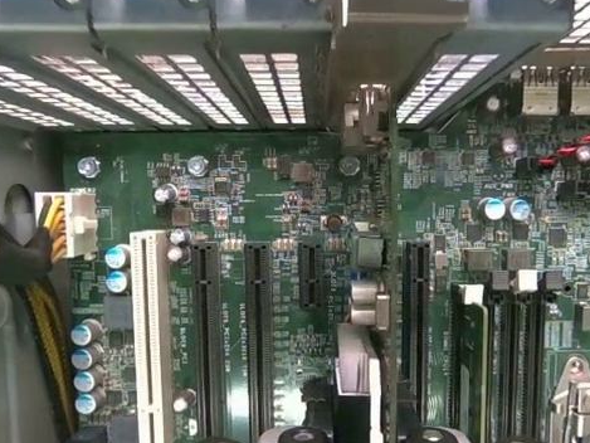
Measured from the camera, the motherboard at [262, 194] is 196 millimetres away.
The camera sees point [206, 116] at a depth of 167 millimetres.
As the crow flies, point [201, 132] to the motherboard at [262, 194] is 33 millimetres.
